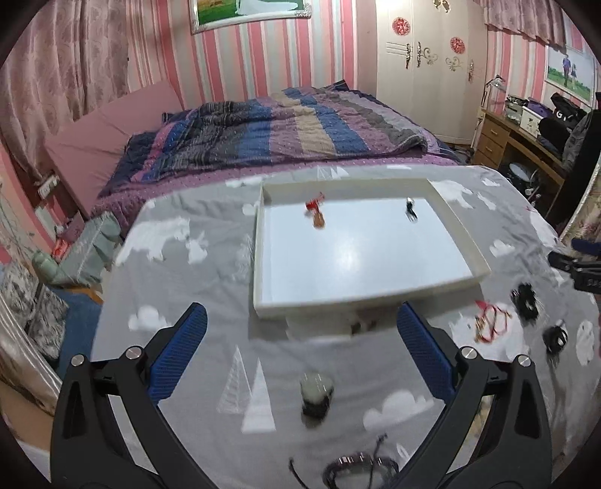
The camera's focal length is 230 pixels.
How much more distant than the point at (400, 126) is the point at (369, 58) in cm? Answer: 56.1 cm
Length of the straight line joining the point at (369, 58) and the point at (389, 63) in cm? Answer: 25.5 cm
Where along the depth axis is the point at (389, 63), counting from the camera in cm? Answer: 172.1 cm
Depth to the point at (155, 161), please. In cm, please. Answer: 118.5 cm
